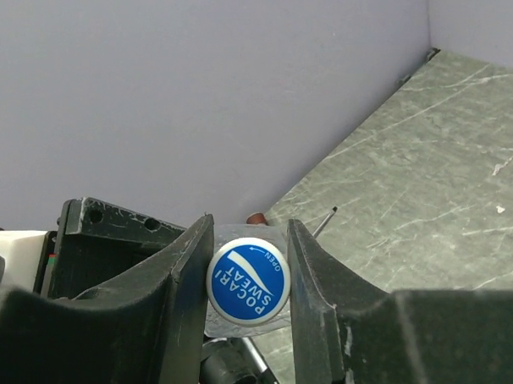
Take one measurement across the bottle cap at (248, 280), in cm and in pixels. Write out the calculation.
Physical size ≈ 2.8 cm
Opposite edges: (248, 238), (248, 326)
Size in the image = 326 − 238 = 88 px
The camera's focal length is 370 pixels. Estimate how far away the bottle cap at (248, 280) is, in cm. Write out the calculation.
Depth = focal length × physical size / size in the image = 370 × 2.8 / 88 = 11.8 cm
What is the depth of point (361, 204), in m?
0.683
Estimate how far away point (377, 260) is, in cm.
60.9
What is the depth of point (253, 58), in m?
0.617
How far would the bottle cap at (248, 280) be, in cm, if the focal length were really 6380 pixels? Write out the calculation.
Depth = focal length × physical size / size in the image = 6380 × 2.8 / 88 = 203.0 cm
